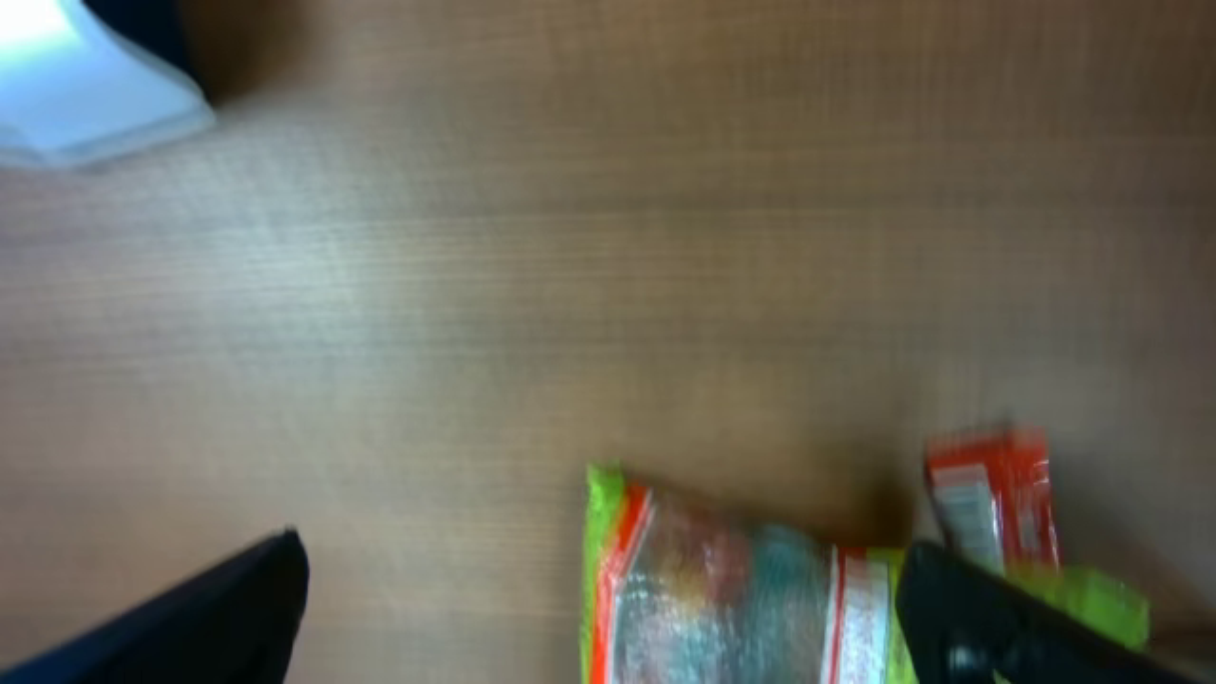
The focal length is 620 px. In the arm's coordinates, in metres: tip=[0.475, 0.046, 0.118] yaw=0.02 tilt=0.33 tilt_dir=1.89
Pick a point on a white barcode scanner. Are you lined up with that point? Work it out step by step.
White barcode scanner: at (103, 97)
Spot straight below the gripper: (640, 399)
Error right in the picture ~ -0.171 m
Error up in the picture ~ 0.100 m
Picture right, in the arm's axes = (cos(yaw), sin(yaw)) = (cos(0.02), sin(0.02)) = (1.000, 0.020)
Picture up, in the arm's axes = (-sin(yaw), cos(yaw)) = (-0.020, 1.000)
Move = error right * picture right + error up * picture up = -0.171 * (1.000, 0.020) + 0.100 * (-0.020, 1.000) = (-0.173, 0.097) m
New position = tip + move = (0.475, 0.046) + (-0.173, 0.097) = (0.302, 0.143) m
Length of the move = sqrt((-0.173)**2 + 0.097**2) = 0.198 m
Lined up (within 0.02 m)? 0.198 >= 0.02, so no
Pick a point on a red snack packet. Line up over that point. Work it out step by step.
Red snack packet: at (990, 483)
Spot straight below the gripper: (640, 399)
Error right in the picture ~ 0.119 m
Error up in the picture ~ -0.025 m
Picture right, in the arm's axes = (cos(yaw), sin(yaw)) = (cos(0.02), sin(0.02)) = (1.000, 0.020)
Picture up, in the arm's axes = (-sin(yaw), cos(yaw)) = (-0.020, 1.000)
Move = error right * picture right + error up * picture up = 0.119 * (1.000, 0.020) + (-0.025) * (-0.020, 1.000) = (0.119, -0.023) m
New position = tip + move = (0.475, 0.046) + (0.119, -0.023) = (0.594, 0.023) m
Length of the move = sqrt(0.119**2 + (-0.023)**2) = 0.121 m
Lined up to begin with (within 0.02 m)? 0.121 >= 0.02, so no
